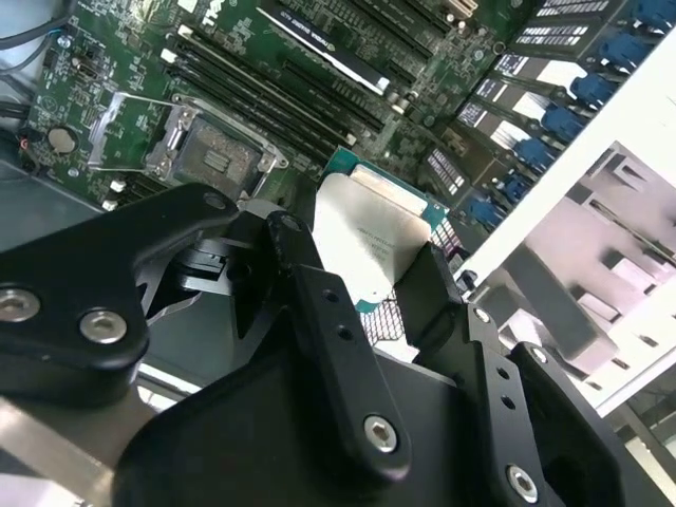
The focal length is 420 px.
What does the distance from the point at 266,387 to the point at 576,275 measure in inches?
16.89

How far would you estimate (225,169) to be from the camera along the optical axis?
35.3cm

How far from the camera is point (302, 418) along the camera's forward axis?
0.223 ft

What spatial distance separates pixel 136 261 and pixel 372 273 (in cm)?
9.0

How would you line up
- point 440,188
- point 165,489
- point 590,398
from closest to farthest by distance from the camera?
point 165,489, point 440,188, point 590,398

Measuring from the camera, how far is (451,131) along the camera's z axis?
0.299 m

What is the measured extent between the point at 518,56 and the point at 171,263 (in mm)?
288

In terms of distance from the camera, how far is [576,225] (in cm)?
39.3

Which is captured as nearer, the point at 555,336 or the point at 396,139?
the point at 555,336

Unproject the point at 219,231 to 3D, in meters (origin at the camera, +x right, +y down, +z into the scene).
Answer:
(-0.029, -0.005, 0.102)

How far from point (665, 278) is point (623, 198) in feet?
0.362

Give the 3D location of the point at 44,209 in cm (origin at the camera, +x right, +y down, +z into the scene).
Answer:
(-23.1, -3.3, 32.8)

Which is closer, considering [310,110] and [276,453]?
[276,453]

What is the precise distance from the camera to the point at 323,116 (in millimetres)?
333

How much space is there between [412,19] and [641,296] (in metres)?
0.359

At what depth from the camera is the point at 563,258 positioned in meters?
0.408

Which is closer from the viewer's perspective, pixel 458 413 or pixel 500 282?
pixel 458 413

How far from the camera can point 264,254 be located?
0.348 ft

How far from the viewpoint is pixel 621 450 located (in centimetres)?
8.8

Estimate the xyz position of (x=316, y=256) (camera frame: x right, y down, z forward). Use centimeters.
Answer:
(-0.5, 0.1, 10.3)

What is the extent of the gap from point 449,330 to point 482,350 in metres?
0.020

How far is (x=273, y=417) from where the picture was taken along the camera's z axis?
6.6 centimetres

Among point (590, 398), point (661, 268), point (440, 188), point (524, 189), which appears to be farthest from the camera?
point (590, 398)
